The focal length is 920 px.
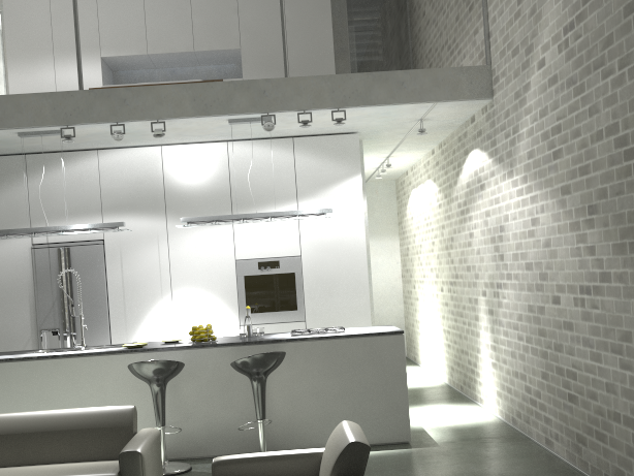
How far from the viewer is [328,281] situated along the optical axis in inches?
385

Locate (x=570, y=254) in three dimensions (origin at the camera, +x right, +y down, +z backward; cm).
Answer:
(177, 12, -641)

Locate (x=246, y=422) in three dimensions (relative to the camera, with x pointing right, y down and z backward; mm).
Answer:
(-608, 1589, -7789)

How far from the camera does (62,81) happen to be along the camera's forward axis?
38.9 ft

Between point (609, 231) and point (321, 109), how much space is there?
3.44 metres

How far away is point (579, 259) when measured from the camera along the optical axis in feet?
20.4

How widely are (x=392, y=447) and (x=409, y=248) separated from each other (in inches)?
272

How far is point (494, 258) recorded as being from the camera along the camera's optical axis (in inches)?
343

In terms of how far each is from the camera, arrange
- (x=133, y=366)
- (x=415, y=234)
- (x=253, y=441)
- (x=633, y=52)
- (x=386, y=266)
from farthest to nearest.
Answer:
(x=386, y=266)
(x=415, y=234)
(x=253, y=441)
(x=133, y=366)
(x=633, y=52)

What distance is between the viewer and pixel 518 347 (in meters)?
7.96

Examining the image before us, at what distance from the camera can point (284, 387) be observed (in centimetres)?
782

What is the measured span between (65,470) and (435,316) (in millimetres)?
7455

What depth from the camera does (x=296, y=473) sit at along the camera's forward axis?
16.3 ft

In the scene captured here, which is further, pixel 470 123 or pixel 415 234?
pixel 415 234

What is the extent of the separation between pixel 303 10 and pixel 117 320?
4.88 metres

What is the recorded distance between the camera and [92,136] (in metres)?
8.99

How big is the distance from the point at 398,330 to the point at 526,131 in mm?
1977

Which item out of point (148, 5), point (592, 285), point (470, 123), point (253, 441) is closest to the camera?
point (592, 285)

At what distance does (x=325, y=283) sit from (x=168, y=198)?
1.89 m

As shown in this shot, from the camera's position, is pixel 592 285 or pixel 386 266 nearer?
pixel 592 285

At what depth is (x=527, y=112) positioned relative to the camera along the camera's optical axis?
731cm

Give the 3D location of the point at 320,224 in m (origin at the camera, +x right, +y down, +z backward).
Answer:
(0.04, -0.14, -9.79)

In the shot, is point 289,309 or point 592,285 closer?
point 592,285
